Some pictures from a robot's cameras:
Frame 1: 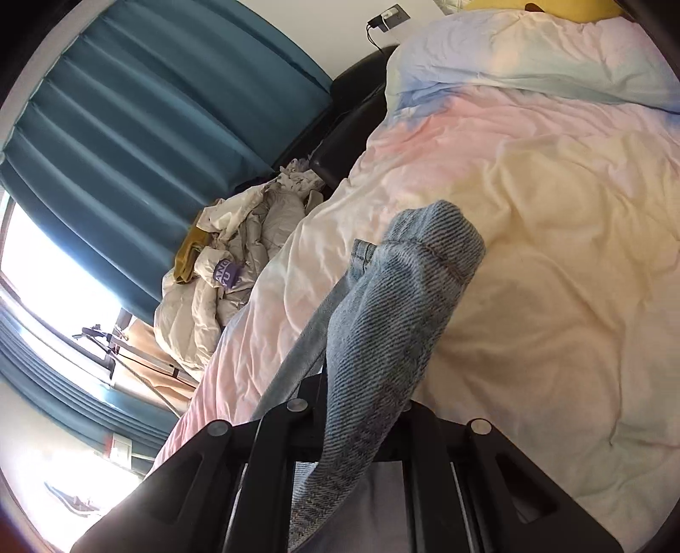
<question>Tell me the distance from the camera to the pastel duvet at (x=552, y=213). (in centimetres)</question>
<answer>About 16.5 cm.</answer>
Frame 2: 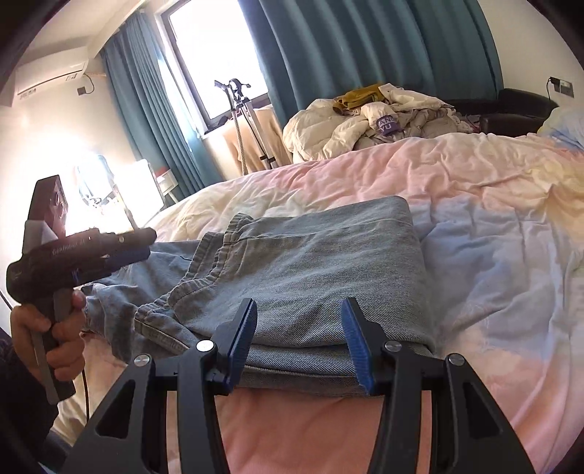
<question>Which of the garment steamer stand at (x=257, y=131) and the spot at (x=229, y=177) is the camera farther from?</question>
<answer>Probably the spot at (x=229, y=177).</answer>
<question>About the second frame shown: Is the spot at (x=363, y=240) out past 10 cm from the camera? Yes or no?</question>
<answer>yes</answer>
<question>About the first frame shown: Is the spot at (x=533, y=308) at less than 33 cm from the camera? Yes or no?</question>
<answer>yes</answer>
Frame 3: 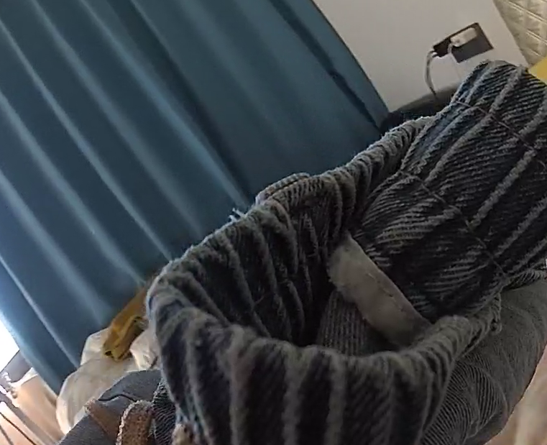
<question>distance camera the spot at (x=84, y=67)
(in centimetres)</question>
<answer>Maybe 158.1 cm.</answer>
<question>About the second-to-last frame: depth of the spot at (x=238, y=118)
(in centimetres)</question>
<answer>119.7 cm, roughly.</answer>
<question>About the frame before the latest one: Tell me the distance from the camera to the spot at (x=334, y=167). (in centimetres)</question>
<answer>That's 46.3 cm.</answer>
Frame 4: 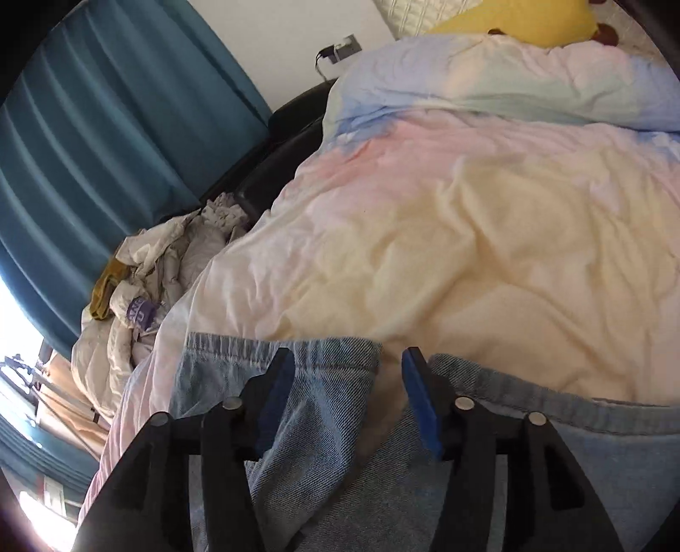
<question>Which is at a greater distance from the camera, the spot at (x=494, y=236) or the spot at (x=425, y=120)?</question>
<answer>The spot at (x=425, y=120) is more distant.</answer>
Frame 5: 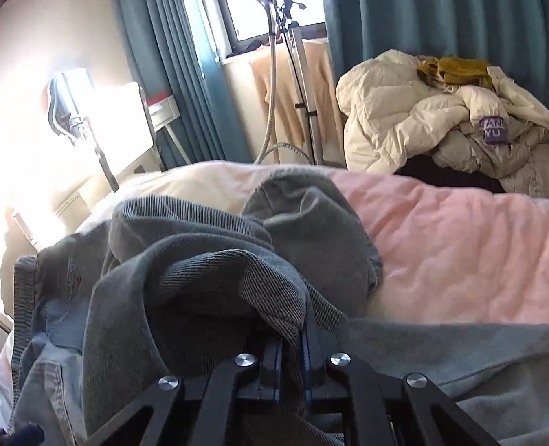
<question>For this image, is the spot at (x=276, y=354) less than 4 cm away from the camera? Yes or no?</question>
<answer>no</answer>
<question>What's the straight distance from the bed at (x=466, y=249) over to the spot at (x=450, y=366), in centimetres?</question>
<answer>That's roughly 12.0 cm.</answer>
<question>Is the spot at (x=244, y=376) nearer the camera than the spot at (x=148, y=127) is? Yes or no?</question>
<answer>yes</answer>
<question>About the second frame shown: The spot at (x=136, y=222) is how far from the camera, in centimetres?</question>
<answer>Close to 103.7 cm.</answer>
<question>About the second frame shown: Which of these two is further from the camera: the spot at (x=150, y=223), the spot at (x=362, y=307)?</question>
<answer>The spot at (x=150, y=223), I'd say.</answer>
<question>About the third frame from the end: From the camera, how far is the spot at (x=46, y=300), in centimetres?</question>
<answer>156.7 cm from the camera.</answer>
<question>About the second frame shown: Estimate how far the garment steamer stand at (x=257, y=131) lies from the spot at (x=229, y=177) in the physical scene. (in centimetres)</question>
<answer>Around 61.9 cm, point to point.</answer>
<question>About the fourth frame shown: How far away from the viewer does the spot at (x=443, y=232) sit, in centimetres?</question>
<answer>The camera is 18.4 cm from the spot at (x=443, y=232).</answer>
